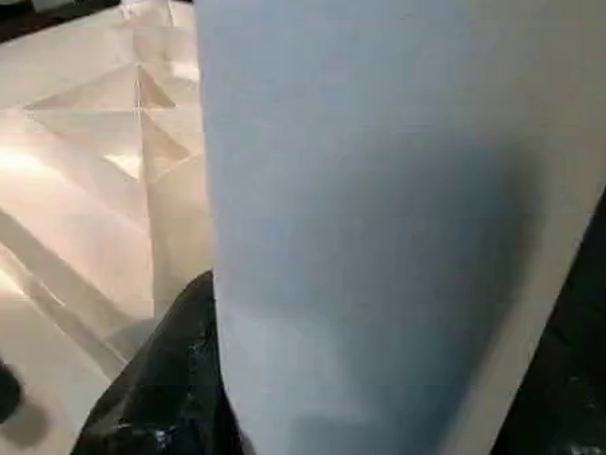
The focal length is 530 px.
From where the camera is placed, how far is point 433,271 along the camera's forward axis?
48 millimetres

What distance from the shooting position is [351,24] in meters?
0.04

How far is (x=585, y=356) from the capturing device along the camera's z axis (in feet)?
0.72

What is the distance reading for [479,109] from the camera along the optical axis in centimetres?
4.1

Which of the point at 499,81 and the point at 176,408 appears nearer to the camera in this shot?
the point at 499,81

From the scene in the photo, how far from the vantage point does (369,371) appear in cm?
5.5

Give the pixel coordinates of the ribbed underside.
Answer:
[48, 163]

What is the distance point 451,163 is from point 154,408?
44 millimetres

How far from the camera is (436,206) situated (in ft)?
0.15

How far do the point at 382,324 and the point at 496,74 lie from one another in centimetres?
2.5

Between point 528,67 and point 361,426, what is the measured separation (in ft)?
0.13

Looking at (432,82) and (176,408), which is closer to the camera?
(432,82)

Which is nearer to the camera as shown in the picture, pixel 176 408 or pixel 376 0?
pixel 376 0

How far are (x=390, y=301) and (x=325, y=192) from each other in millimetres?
12

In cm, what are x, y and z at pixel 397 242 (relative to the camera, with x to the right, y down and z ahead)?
(0.8, 0.1, 4.7)

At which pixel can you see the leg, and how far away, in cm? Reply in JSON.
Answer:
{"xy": [413, 203], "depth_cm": 4.5}

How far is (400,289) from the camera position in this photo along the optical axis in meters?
0.05

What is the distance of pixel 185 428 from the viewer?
0.199 ft

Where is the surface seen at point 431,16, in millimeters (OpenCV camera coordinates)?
(9, -15, 39)
